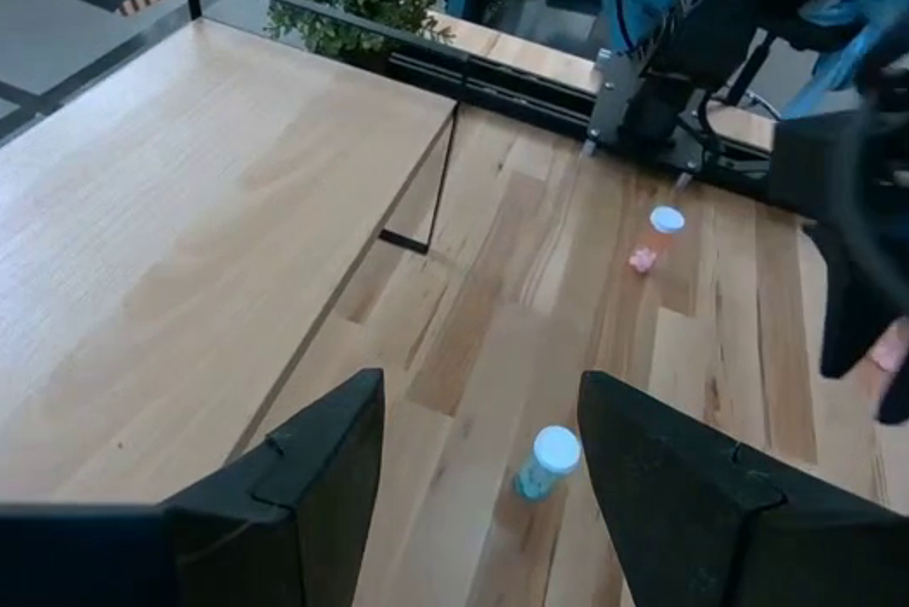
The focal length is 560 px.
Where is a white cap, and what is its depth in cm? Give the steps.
Position in the image: (553, 443)
Endpoints: (557, 426), (557, 472)
Apparent size = 472 − 426 = 46 px
Actual size ≈ 2.7 cm
Distance from the camera = focal length × actual size / apparent size = 560 × 2.7 / 46 = 32.9 cm
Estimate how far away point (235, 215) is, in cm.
28.3
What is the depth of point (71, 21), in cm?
211.9
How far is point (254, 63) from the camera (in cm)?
36.8
